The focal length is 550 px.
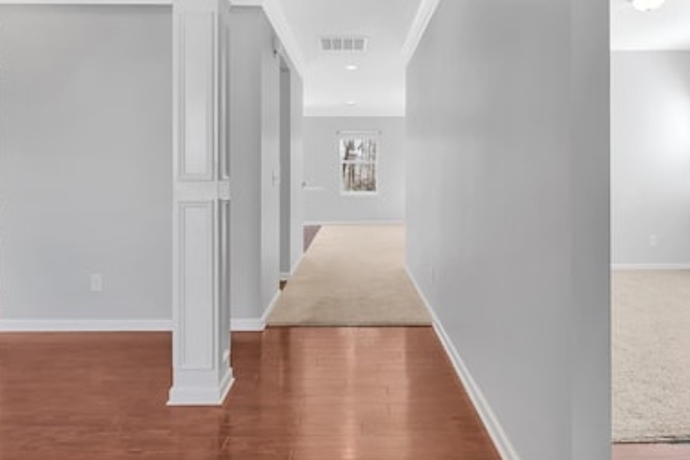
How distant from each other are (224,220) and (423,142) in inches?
93.5

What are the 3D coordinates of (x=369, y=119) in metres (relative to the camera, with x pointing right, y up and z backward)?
(0.59, 2.65, -12.68)

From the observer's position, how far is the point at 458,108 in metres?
3.23

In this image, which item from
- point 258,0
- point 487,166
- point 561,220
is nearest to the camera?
point 561,220

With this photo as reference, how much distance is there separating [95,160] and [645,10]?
4779 millimetres

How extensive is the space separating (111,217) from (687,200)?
629 cm

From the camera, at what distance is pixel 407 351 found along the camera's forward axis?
12.5 feet

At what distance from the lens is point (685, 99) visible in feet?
20.6

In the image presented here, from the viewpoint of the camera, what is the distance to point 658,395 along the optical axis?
2.98 meters

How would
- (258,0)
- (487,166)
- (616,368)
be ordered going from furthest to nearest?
(258,0)
(616,368)
(487,166)

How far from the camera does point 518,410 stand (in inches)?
86.3

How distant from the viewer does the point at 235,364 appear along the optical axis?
3.61 metres

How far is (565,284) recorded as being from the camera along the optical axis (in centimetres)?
164

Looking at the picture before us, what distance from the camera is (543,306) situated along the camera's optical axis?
186 centimetres

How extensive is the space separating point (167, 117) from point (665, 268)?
19.2 ft

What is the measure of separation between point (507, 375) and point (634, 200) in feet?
16.7

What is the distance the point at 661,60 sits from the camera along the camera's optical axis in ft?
20.6

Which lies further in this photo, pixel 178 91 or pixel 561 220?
pixel 178 91

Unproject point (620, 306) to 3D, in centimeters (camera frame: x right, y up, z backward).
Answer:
(243, -65, -485)

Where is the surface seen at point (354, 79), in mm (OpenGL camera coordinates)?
(158, 2340, -8191)

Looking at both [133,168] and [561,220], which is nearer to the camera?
[561,220]

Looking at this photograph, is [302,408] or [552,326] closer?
[552,326]

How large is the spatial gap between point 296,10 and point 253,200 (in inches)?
71.0
